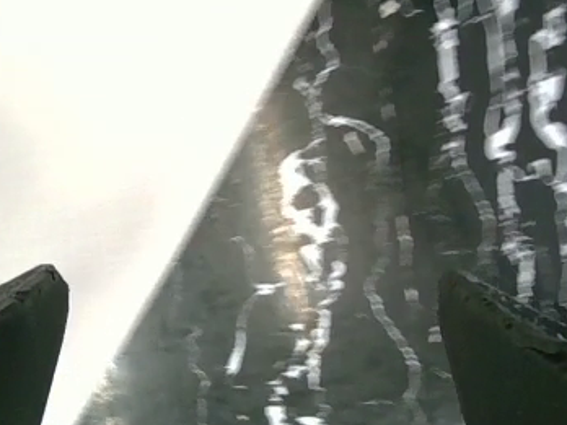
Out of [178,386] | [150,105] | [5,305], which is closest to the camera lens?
[5,305]

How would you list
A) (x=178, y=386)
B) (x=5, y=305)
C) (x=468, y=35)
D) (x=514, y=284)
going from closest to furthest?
(x=5, y=305) → (x=178, y=386) → (x=468, y=35) → (x=514, y=284)

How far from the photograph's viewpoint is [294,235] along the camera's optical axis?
0.918 feet

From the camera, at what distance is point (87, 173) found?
0.229m

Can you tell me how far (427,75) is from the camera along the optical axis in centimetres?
31.1

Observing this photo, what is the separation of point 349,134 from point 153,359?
0.130m

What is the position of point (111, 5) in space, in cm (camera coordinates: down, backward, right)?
(-7.4, -22.5, -6.2)

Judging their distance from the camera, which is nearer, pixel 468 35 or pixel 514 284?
pixel 468 35

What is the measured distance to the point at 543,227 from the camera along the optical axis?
37.2 cm

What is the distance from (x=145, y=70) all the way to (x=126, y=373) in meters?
0.117

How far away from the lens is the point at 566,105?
14.55 inches

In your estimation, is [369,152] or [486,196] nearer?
[369,152]

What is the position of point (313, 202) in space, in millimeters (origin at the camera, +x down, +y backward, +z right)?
(-4, -283, 13)

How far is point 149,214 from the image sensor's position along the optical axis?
0.797 feet

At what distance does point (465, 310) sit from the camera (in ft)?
0.438

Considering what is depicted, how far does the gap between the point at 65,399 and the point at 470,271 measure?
214 millimetres

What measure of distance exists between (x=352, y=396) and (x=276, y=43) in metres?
0.170

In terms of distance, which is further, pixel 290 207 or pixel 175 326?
pixel 290 207

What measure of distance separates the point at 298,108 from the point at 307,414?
14.0cm

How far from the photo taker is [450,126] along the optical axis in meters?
0.323

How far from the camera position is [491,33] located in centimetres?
33.1

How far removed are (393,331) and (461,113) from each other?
116 millimetres

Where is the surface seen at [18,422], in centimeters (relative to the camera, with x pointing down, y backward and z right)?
(4.0, -11.8, -5.0)
